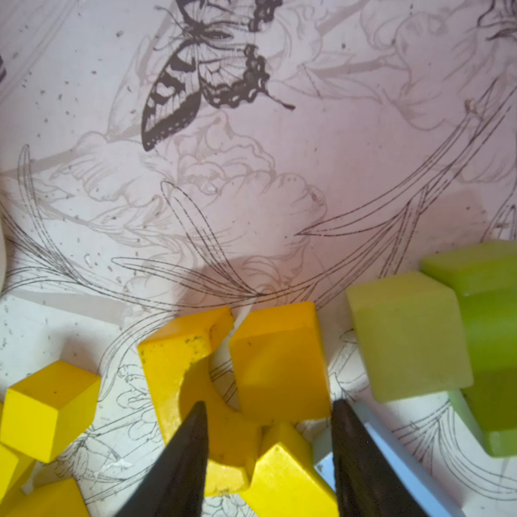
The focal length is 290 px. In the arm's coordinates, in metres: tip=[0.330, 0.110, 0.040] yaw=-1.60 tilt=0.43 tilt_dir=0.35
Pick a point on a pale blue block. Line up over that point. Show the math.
Pale blue block: at (421, 485)
Where the gripper would land: (272, 413)
Error right in the image: about 0.054 m
Error up in the image: about -0.030 m
Image right, in the arm's axes = (cos(yaw), sin(yaw)) = (cos(-1.60), sin(-1.60)) = (-0.029, -1.000)
Image up, in the arm's axes = (-sin(yaw), cos(yaw)) = (1.000, -0.029)
Move = error right * image right + error up * image up = 0.054 * (-0.029, -1.000) + (-0.030) * (1.000, -0.029) = (-0.032, -0.053) m
Goal = tip + move = (0.330, 0.110) + (-0.032, -0.053) = (0.298, 0.057) m
Distance to move = sqrt((-0.032)^2 + (-0.053)^2) = 0.062 m
Lined up to begin with (within 0.02 m)? 0.062 >= 0.02, so no
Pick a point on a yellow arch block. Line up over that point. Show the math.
Yellow arch block: at (177, 349)
Where the gripper would land: (272, 413)
Error right in the image: about -0.035 m
Error up in the image: about 0.018 m
Image right, in the arm's axes = (cos(yaw), sin(yaw)) = (cos(-1.60), sin(-1.60)) = (-0.029, -1.000)
Image up, in the arm's axes = (-sin(yaw), cos(yaw)) = (1.000, -0.029)
Move = error right * image right + error up * image up = -0.035 * (-0.029, -1.000) + 0.018 * (1.000, -0.029) = (0.019, 0.034) m
Goal = tip + move = (0.330, 0.110) + (0.019, 0.034) = (0.349, 0.144) m
Distance to move = sqrt(0.019^2 + 0.034^2) = 0.039 m
Lined up to begin with (within 0.02 m)? 0.039 >= 0.02, so no
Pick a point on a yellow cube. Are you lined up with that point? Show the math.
Yellow cube: at (278, 354)
Where the gripper would land: (272, 413)
Error right in the image: about 0.001 m
Error up in the image: about 0.019 m
Image right, in the arm's axes = (cos(yaw), sin(yaw)) = (cos(-1.60), sin(-1.60)) = (-0.029, -1.000)
Image up, in the arm's axes = (-sin(yaw), cos(yaw)) = (1.000, -0.029)
Move = error right * image right + error up * image up = 0.001 * (-0.029, -1.000) + 0.019 * (1.000, -0.029) = (0.019, -0.002) m
Goal = tip + move = (0.330, 0.110) + (0.019, -0.002) = (0.349, 0.108) m
Distance to move = sqrt(0.019^2 + (-0.002)^2) = 0.019 m
Lined up (within 0.02 m)? 0.019 < 0.02, so yes
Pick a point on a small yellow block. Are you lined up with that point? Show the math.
Small yellow block: at (51, 403)
Where the gripper would land: (272, 413)
Error right in the image: about -0.094 m
Error up in the image: about -0.011 m (measured in the arm's xy plane; from this camera angle, the point appears above the landing spot)
Image right, in the arm's axes = (cos(yaw), sin(yaw)) = (cos(-1.60), sin(-1.60)) = (-0.029, -1.000)
Image up, in the arm's axes = (-sin(yaw), cos(yaw)) = (1.000, -0.029)
Move = error right * image right + error up * image up = -0.094 * (-0.029, -1.000) + (-0.011) * (1.000, -0.029) = (-0.008, 0.094) m
Goal = tip + move = (0.330, 0.110) + (-0.008, 0.094) = (0.322, 0.204) m
Distance to move = sqrt((-0.008)^2 + 0.094^2) = 0.094 m
Lined up (within 0.02 m)? 0.094 >= 0.02, so no
